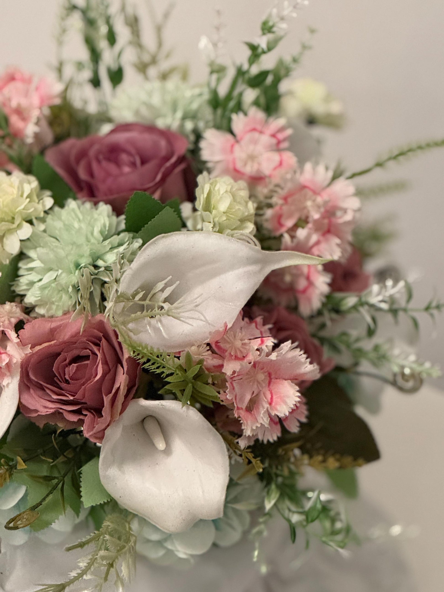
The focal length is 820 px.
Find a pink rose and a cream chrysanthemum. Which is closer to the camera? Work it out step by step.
Pink rose: pixel (125, 164), depth ≈ 50.7 cm
Cream chrysanthemum: pixel (72, 259), depth ≈ 42.1 cm
Compare the depths: 42.1 < 50.7
Answer: cream chrysanthemum
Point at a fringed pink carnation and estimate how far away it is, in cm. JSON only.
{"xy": [268, 390], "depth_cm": 40.6}
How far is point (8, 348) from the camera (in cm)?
40.8
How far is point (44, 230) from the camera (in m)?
0.459
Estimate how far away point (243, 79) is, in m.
0.529
